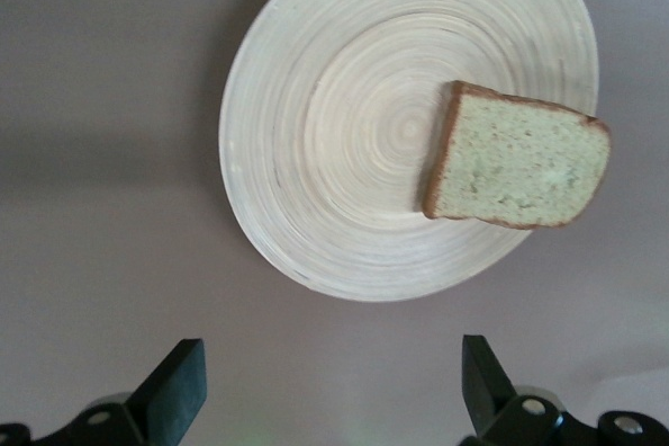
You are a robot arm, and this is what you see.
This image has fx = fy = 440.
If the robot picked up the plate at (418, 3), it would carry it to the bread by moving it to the right in the frame.
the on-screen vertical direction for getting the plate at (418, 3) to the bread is down
